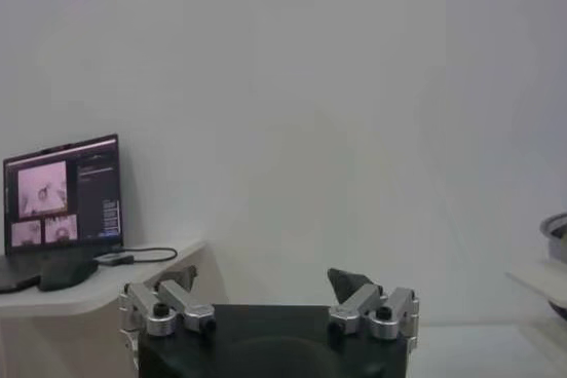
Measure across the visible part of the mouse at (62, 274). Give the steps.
Real span ≈ 7.3 cm
Edges: (40, 277), (94, 271)
Span in the image = √((94 - 40)² + (277 - 271)²) = 54 px
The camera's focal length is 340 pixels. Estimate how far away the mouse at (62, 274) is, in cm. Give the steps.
Depth = focal length × real span / span in the image = 340 × 7.3 / 54 = 46.0 cm
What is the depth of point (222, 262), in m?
0.698
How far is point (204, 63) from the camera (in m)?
0.706
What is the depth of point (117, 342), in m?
0.766
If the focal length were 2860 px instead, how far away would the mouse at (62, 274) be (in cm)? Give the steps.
Depth = focal length × real span / span in the image = 2860 × 7.3 / 54 = 386.6 cm
